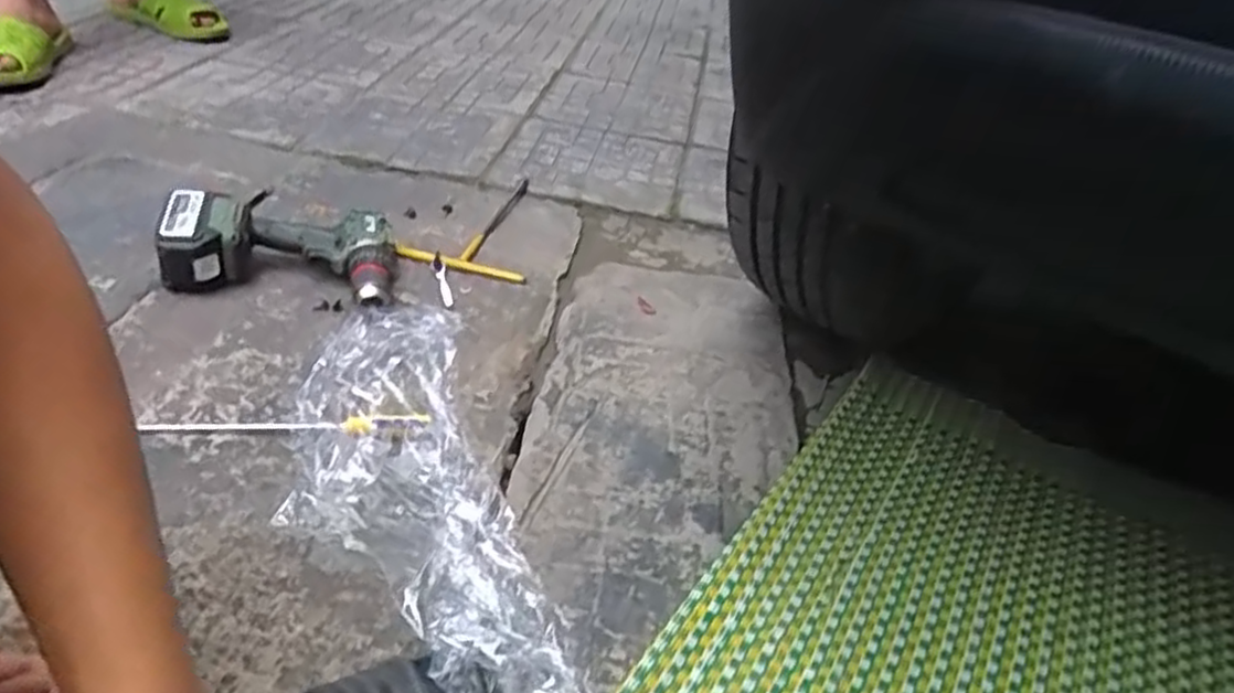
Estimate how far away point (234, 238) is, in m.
0.891
